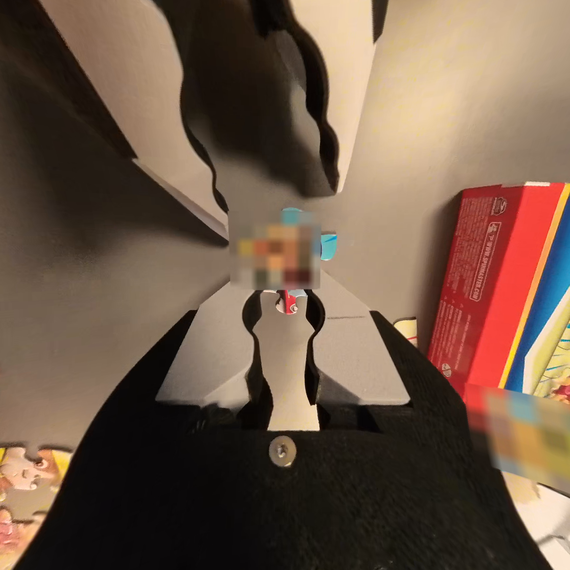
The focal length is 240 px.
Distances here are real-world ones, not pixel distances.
distance from the spot at pixel [329, 227] to the spot at pixel [391, 242] is roughly 0.042 meters
distance from the spot at pixel [179, 133] to the spot at pixel [57, 394] is roughly 0.211 meters
distance from the spot at pixel [95, 364] to the spot at pixel [310, 351] is roughly 0.176 meters
Out of the spot at pixel [329, 227] and the spot at pixel [179, 133], the one further from the camera is the spot at pixel [329, 227].
Measured from the camera, the spot at pixel [57, 394] is 0.177 meters away.
Measured from the camera, the farther of the spot at pixel [310, 351] and the spot at pixel [95, 364] is the spot at pixel [95, 364].
The spot at pixel [81, 327] appears at a camera distance of 0.163 meters.
